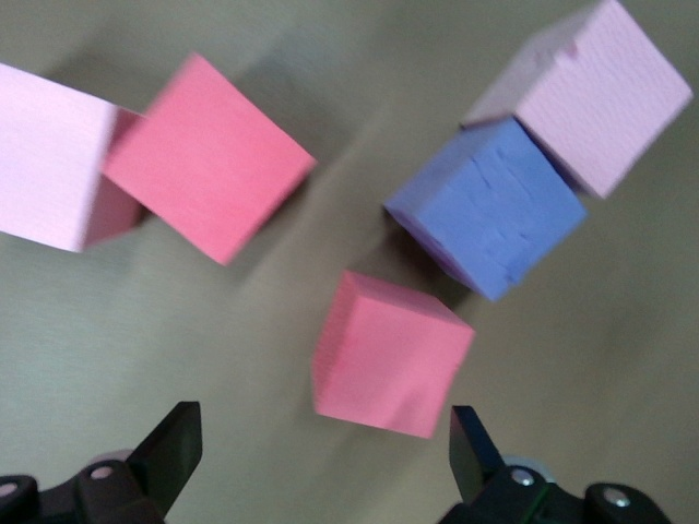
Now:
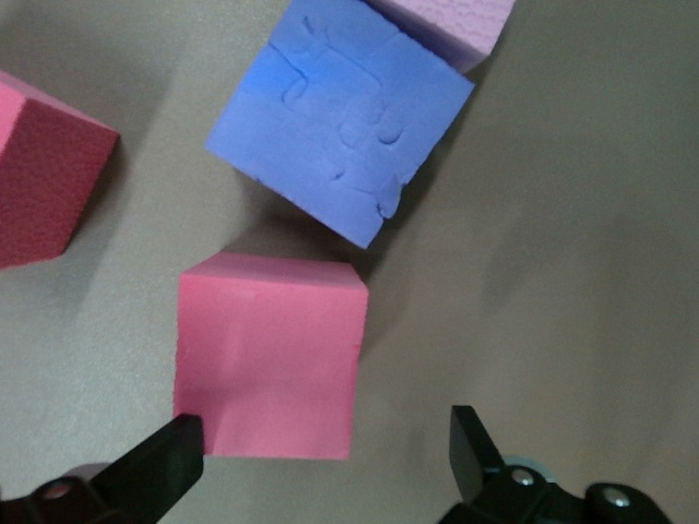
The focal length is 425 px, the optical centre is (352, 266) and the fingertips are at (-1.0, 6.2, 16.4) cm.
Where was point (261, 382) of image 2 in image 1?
[388, 377]
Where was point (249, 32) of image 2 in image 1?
[422, 124]
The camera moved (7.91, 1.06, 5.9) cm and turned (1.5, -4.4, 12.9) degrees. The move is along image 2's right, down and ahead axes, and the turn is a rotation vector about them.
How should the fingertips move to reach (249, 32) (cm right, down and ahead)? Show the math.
In image 1: (422, 124)
Lens distortion: small
Without the rotation = (422, 124) rotated by (-1.5, 4.4, -12.9) degrees = (422, 119)
Disparity in x = 422 - 249 = 173 px
Pixels from centre = 422 - 352 = 70 px
Depth = (focal length * move right - pixels from centre * move ahead) / disparity = (425 * 7.91 - 70 * 5.9) / 173 = (3361.75 - 413) / 173 = 2948.75 / 173 = 17.0 cm
Right of the camera ≈ -4.2 cm
Down from the camera ≈ -9.5 cm
From the fingertips = (right, down, depth) - fingertips = (-4.2, -9.5, 17.0) - (-1.0, 6.2, 16.4) = (-3.2, -15.7, 0.6) cm
Between the fingers? no
